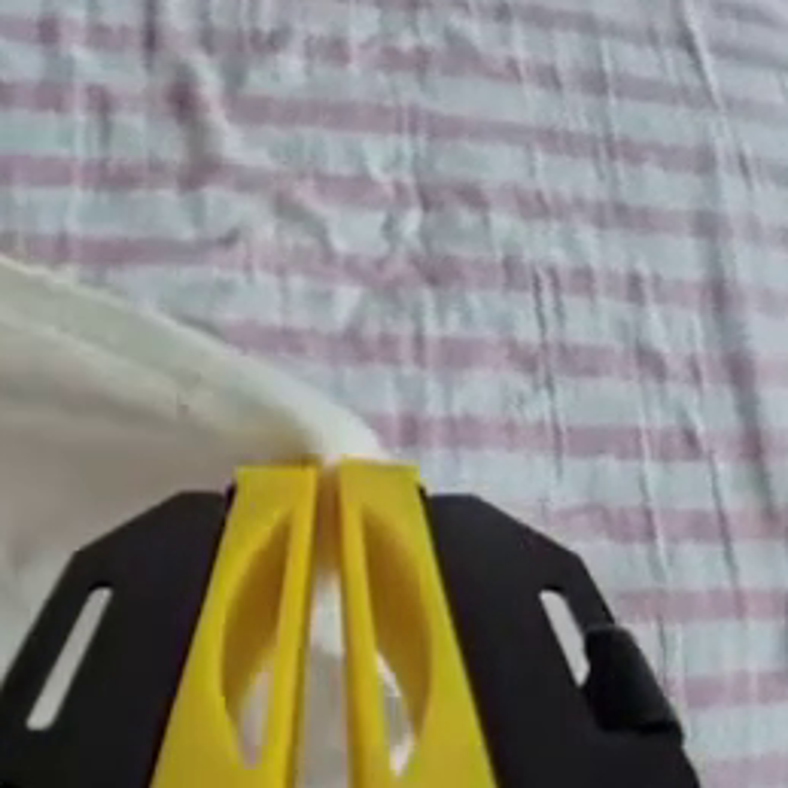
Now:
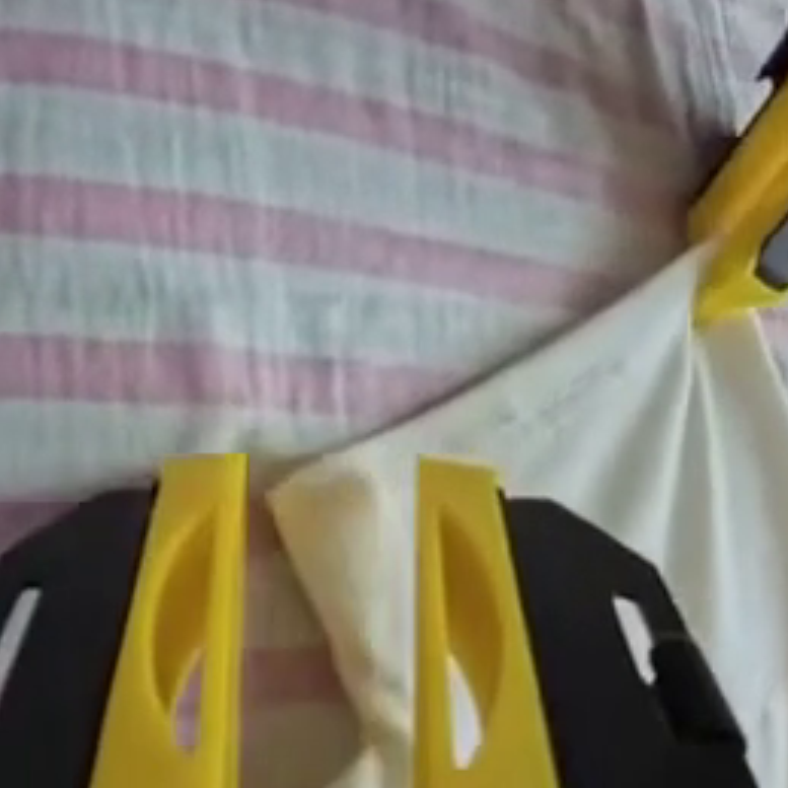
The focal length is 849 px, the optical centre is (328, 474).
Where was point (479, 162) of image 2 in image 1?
out of view
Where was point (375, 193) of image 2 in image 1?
out of view
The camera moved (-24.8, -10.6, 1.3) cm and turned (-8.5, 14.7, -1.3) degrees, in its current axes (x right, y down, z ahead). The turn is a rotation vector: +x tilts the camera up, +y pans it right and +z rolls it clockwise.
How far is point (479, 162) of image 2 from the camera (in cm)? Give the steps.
Same point in image 1: out of view, so can't triangulate
Estimated depth ≈ 21.7 cm
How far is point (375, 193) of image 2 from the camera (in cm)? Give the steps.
Same point in image 1: out of view, so can't triangulate
Estimated depth ≈ 20.2 cm
